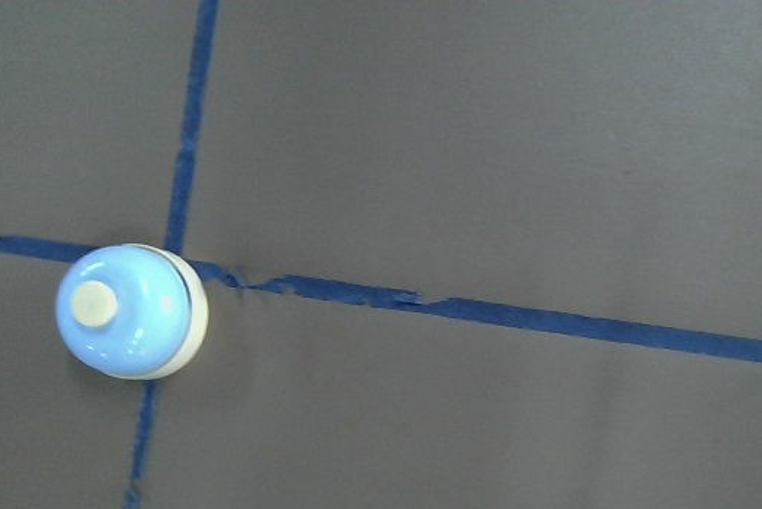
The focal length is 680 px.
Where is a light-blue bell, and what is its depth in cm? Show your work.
Location: (131, 308)
Opposite edges: (131, 245), (131, 377)
Size in pixels = 377 - 245 = 132 px
True size ~ 6.0 cm
Distance = focal length * true size / size in pixels = 680 * 6.0 / 132 = 30.9 cm
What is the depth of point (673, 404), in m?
0.31
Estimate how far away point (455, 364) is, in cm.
32.0
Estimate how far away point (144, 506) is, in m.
0.33
